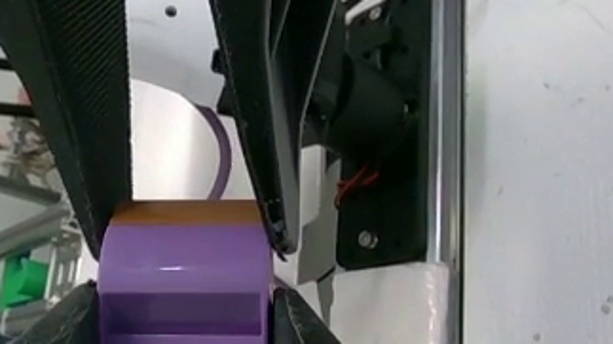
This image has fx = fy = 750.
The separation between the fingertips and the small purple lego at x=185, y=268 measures 0.019m.
